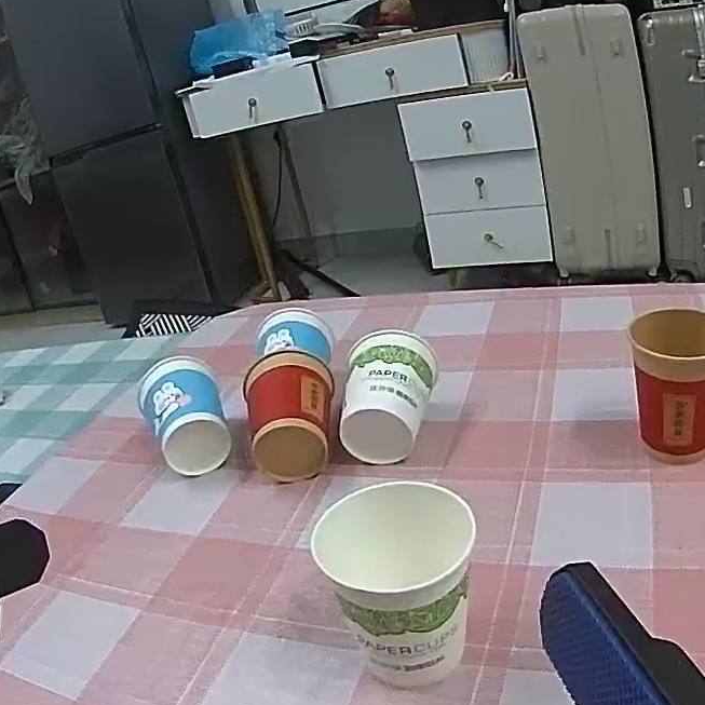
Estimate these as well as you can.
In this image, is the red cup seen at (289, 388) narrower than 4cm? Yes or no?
no
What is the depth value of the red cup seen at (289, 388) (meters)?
It's about 0.513m away.
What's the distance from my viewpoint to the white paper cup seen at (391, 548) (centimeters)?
Estimated at 31.9cm.
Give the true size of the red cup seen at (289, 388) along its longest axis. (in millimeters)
My estimate is 107mm.
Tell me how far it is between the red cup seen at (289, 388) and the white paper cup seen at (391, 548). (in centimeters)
Somewhere around 21.4cm.
